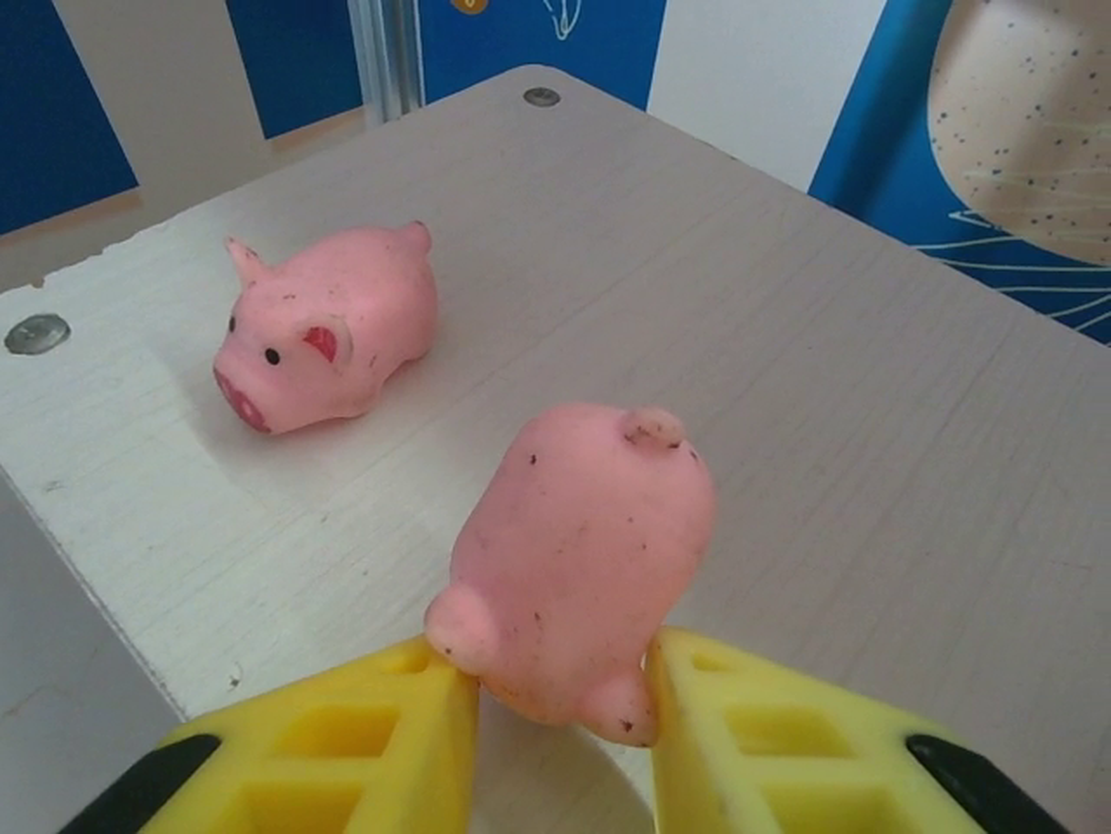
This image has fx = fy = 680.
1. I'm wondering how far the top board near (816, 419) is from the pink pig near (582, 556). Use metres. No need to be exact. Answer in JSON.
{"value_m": 0.09}
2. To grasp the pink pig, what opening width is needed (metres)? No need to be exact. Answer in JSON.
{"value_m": 0.03}
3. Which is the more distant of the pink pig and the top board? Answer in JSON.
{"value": "top board"}
